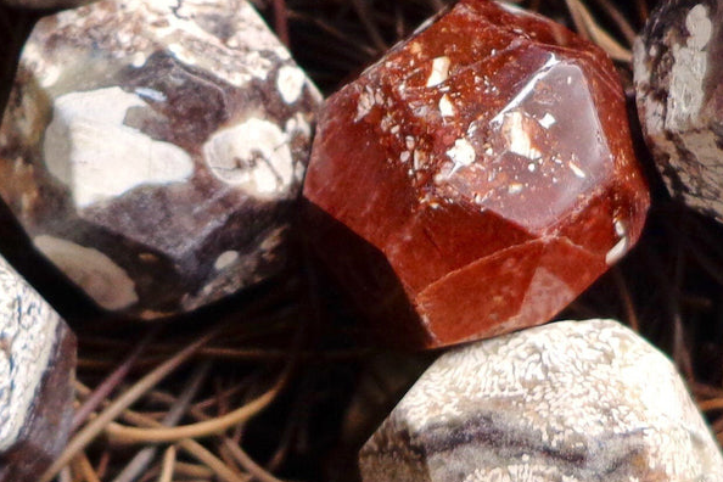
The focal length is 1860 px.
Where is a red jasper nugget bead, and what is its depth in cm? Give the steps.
Position in the image: (474, 175)
Edges: (354, 296), (600, 52)
Apparent size = sqrt((600 - 354)^2 + (296 - 52)^2) = 346 px
Real size ≈ 1.9 cm
Depth = focal length * real size / apparent size = 1860 * 1.9 / 346 = 10.2 cm
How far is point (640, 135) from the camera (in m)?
0.107
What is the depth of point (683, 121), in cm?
10.3
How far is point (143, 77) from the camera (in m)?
0.103
